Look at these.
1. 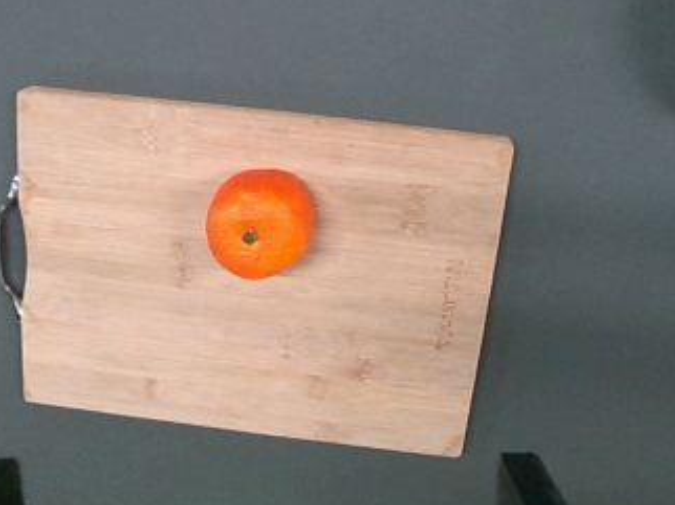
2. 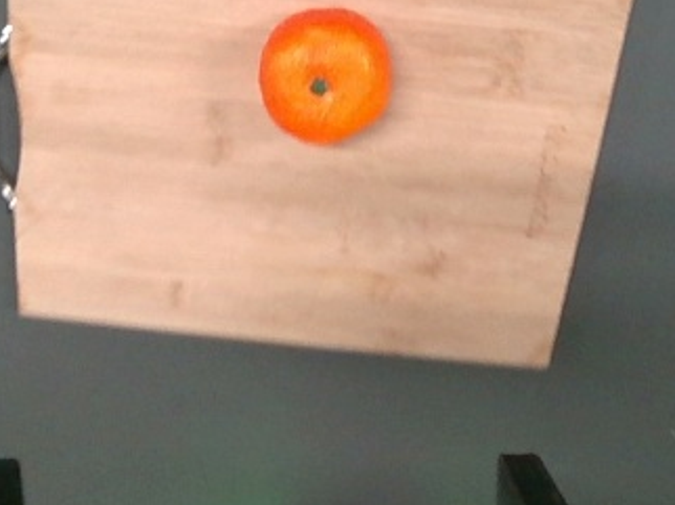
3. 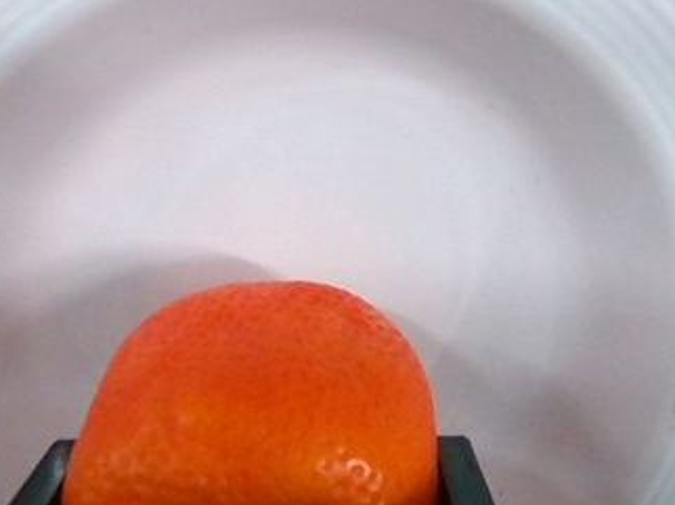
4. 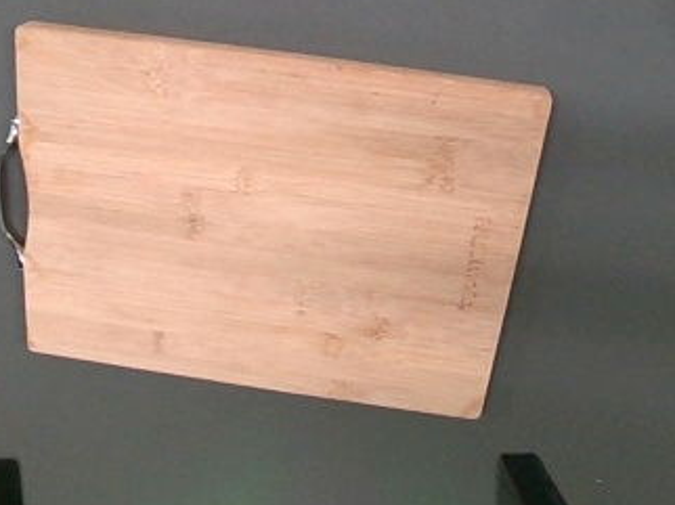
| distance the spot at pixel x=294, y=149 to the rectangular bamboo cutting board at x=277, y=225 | 5 cm. |
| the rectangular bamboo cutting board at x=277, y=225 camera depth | 53 cm. |
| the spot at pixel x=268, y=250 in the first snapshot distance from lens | 50 cm. |
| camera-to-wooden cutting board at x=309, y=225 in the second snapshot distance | 47 cm. |
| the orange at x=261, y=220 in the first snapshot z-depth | 49 cm. |
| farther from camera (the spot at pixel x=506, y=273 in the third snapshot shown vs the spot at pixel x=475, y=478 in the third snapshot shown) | The spot at pixel x=506, y=273 in the third snapshot shown. |
